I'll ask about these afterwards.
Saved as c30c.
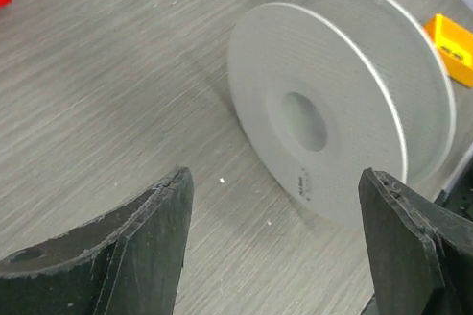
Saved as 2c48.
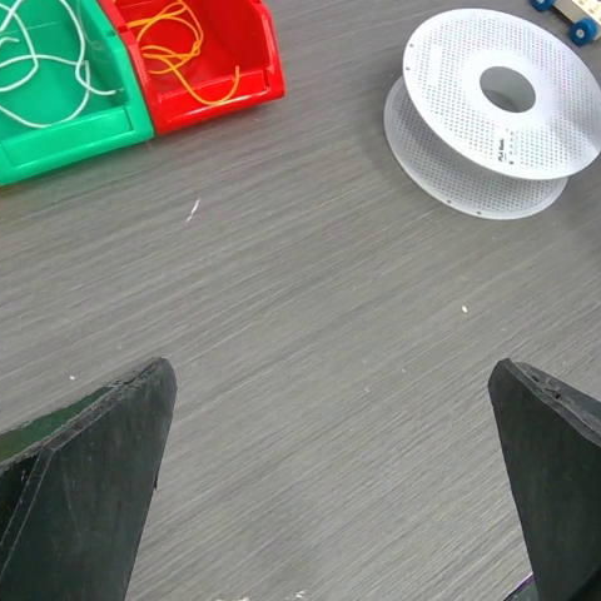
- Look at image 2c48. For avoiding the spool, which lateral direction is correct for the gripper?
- left
